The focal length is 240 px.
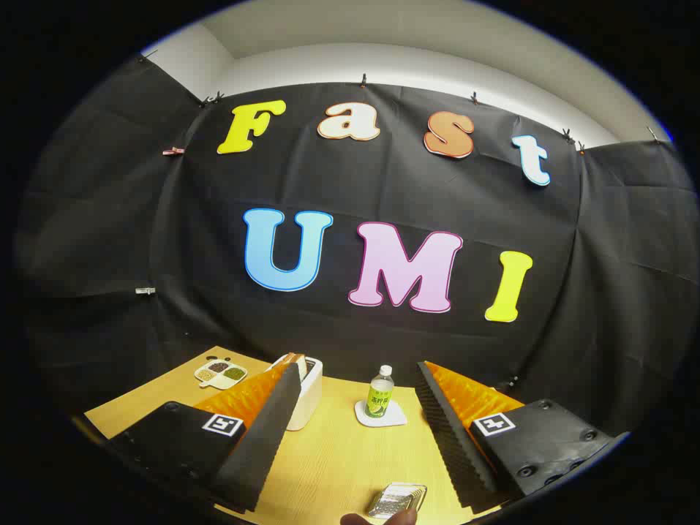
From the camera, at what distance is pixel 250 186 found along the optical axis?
2.833ft

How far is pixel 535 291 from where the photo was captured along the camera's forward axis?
76.4cm

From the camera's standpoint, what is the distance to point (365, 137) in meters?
0.81

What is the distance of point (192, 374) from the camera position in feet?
2.04

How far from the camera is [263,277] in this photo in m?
0.87

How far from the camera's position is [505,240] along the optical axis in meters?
0.77

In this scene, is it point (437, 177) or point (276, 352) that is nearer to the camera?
point (437, 177)

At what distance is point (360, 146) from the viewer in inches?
32.17

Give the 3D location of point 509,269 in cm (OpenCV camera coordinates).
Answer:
(60.6, 2.4, 77.1)

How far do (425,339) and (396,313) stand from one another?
0.17 meters

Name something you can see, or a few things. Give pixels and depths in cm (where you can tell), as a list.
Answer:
- pale wooden table (335, 453)
- green label (378, 398): 52.3 cm
- white rounded box-like container (306, 398): 49.2 cm
- small white divided dish (220, 372): 66.8 cm

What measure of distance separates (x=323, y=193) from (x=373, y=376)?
82.0 centimetres

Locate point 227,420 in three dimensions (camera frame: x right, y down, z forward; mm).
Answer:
(-49, 69, 64)

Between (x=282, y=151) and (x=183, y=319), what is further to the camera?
(x=183, y=319)

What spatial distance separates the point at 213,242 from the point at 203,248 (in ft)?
0.22

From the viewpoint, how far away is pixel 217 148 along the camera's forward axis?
882 mm

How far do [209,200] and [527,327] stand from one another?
1.50m

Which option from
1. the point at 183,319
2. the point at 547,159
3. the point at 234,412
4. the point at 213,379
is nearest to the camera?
the point at 234,412
